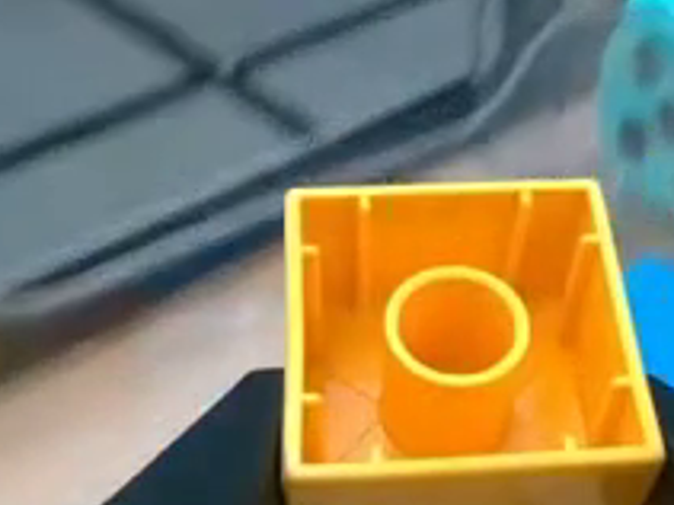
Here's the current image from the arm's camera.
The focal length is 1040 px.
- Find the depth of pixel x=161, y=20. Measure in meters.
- Close to 2.501 meters.
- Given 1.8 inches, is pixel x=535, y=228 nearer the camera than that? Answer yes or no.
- No
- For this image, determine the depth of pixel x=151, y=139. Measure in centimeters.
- The camera is 209.8 centimeters from pixel x=151, y=139.
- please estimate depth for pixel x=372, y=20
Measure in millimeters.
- Estimated at 2480 millimeters.
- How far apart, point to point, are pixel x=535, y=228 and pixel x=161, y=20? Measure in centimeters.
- That's roughly 249.8 centimeters.
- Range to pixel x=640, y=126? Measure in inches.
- The depth is 14.9 inches.
